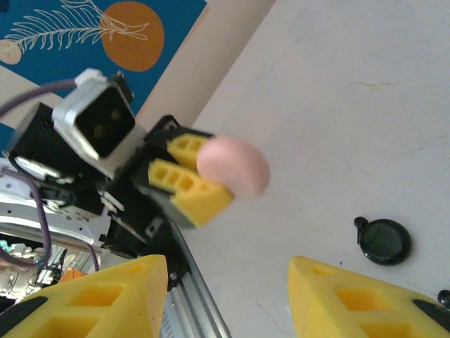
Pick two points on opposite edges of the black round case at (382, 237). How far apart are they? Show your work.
Actual size: about 4.7 cm
Edge pixels: (382, 219), (382, 265)
Size in pixels = 265 - 219 = 46 px
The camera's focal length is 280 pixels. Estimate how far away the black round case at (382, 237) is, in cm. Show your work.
Distance from the camera = focal length * actual size / size in pixels = 280 * 4.7 / 46 = 28.6 cm
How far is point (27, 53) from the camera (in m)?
0.62
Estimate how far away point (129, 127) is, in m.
0.21
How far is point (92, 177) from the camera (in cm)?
26.7
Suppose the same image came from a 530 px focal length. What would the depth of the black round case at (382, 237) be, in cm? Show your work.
Distance from the camera = focal length * actual size / size in pixels = 530 * 4.7 / 46 = 54.2 cm
